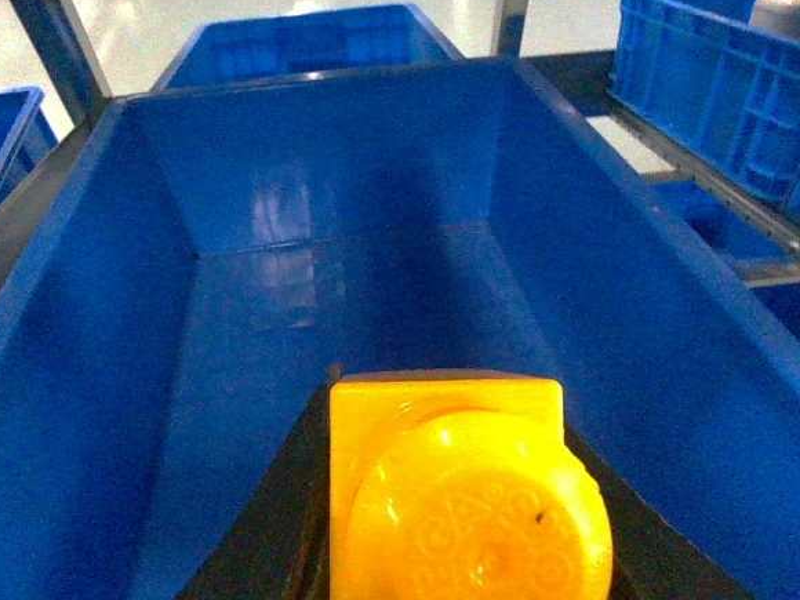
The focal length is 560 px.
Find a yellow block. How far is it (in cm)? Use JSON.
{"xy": [471, 504], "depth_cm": 6.1}
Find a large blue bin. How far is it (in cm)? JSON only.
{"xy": [333, 284], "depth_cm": 54.0}
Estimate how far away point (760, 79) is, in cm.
59.5
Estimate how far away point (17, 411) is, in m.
0.256
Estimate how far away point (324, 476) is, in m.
0.070
